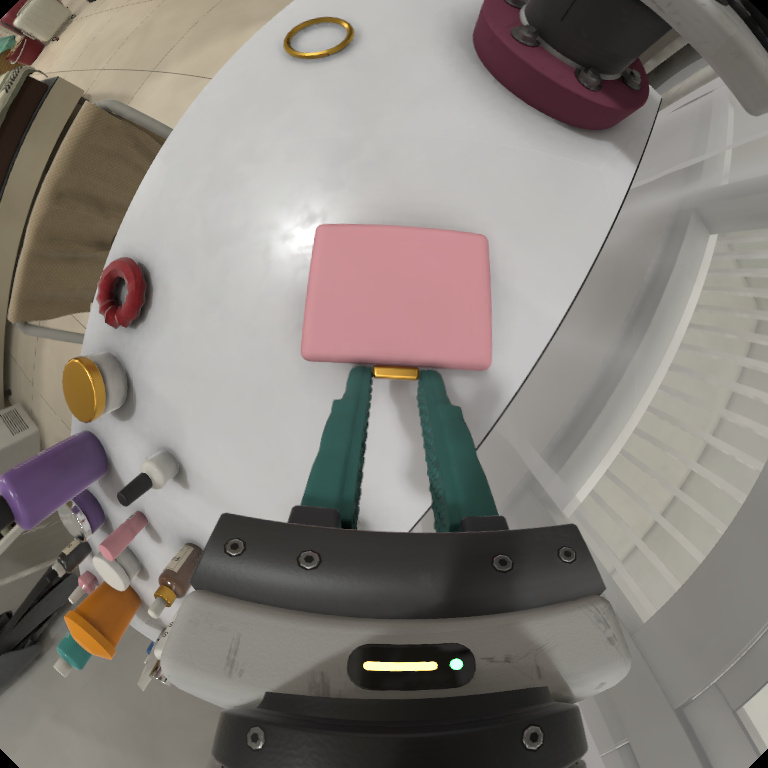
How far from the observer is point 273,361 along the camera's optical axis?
236 millimetres

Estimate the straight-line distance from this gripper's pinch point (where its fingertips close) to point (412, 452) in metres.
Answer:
0.102

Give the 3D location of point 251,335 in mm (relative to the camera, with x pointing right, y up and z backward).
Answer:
(-103, 38, -232)

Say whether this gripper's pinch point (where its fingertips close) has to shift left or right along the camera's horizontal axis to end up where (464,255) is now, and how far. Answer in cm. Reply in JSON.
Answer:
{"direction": "right", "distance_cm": 3.8}

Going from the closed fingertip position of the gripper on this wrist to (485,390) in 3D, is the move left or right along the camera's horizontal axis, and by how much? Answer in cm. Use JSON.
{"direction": "right", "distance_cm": 7.3}

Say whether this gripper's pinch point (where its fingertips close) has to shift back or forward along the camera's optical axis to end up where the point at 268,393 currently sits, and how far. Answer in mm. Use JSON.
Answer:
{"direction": "forward", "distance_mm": 74}

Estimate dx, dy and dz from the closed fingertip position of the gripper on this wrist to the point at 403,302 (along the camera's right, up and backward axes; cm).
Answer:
(0.4, 4.1, 1.0)

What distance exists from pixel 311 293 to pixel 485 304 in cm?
9.1

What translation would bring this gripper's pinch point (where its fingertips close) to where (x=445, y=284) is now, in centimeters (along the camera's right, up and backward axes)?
(2.6, 5.1, 0.9)

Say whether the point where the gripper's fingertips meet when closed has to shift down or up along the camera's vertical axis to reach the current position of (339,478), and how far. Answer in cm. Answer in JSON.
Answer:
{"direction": "down", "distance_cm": 2.7}

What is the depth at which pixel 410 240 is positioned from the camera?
0.161m

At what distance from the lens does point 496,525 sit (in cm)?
7.1

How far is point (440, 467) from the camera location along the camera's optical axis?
95 mm

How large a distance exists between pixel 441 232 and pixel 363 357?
82 millimetres

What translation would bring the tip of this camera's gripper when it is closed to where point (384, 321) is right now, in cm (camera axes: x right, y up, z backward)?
(-0.6, 3.0, 1.1)

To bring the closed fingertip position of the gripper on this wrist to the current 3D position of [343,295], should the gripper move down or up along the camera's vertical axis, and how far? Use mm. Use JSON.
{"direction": "up", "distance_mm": 45}

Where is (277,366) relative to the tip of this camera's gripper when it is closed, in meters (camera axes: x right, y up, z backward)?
(-0.088, 0.013, -0.069)

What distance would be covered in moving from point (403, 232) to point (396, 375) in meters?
0.079

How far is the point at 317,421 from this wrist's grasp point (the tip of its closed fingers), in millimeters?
102

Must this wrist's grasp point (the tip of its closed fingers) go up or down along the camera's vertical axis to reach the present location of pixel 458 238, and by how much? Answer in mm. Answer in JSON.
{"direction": "up", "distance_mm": 80}
